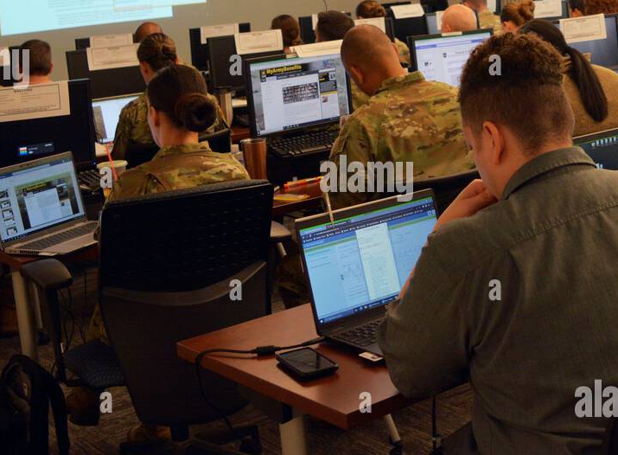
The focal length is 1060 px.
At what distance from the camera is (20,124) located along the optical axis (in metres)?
3.90

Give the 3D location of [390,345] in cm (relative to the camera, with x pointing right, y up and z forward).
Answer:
(13, -19, 168)

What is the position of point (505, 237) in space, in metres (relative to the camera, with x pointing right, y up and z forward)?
(0.29, -0.01, 1.55)

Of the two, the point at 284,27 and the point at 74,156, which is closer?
the point at 74,156

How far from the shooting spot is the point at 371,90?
3788mm

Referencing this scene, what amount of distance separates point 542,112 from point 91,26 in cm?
976

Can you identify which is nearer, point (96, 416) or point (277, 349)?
point (277, 349)

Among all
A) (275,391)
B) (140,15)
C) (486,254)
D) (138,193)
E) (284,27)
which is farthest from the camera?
(140,15)

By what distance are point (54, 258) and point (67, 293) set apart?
6.03ft

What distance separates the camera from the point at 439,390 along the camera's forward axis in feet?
5.66

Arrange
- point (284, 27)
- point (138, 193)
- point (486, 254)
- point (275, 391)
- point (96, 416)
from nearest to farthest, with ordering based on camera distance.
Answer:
point (486, 254), point (275, 391), point (138, 193), point (96, 416), point (284, 27)

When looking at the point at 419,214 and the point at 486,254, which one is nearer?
the point at 486,254

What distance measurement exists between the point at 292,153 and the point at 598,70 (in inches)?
59.5

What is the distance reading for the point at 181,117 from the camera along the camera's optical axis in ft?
9.84

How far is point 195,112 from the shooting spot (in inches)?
117

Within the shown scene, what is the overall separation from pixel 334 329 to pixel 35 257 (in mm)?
1425

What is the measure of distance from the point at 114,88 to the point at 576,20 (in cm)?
256

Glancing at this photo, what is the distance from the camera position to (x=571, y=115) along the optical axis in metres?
1.71

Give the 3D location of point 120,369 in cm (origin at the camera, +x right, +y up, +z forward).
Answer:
(-49, -37, 278)

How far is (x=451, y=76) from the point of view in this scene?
5139 millimetres

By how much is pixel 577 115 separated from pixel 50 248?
1.79m

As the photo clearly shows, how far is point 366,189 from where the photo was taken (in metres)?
3.45

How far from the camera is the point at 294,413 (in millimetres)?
2098
